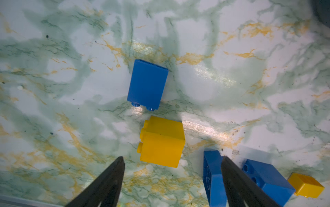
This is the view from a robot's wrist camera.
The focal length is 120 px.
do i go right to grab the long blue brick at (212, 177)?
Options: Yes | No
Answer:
Yes
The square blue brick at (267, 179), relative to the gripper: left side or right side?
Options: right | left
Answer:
right
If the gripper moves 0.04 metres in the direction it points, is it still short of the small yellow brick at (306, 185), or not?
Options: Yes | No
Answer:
No
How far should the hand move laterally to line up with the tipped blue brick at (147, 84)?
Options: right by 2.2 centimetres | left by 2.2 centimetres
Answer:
left by 2.2 centimetres
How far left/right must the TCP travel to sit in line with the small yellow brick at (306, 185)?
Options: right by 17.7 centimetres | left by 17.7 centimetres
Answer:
right by 17.7 centimetres
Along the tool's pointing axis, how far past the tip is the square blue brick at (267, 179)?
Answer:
1.6 centimetres
